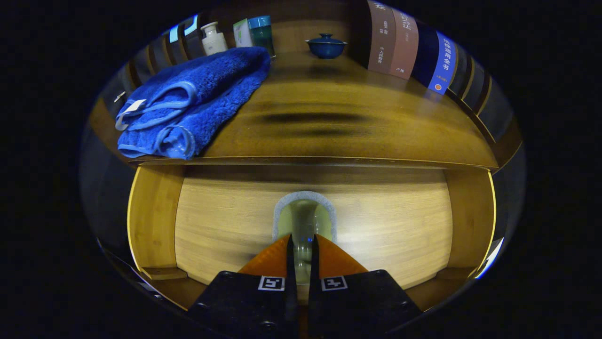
<question>Length of the straight line joining the folded blue towel at x=188, y=103 and the countertop at x=338, y=127?
A. 4.9cm
B. 3.2cm
C. 11.2cm
D. 7.4cm</question>
<answer>C</answer>
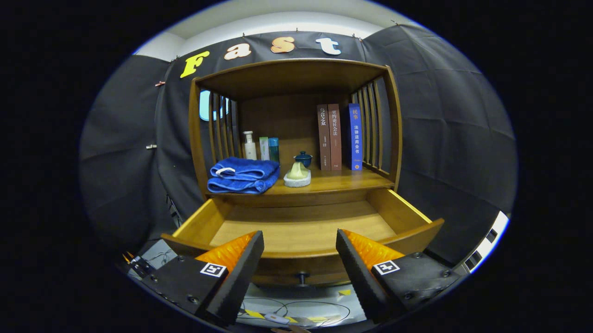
<question>Length of the straight line joining the wooden drawer at x=399, y=210 and the white pump bottle at x=249, y=145?
A. 28.7cm
B. 55.7cm</question>
<answer>B</answer>
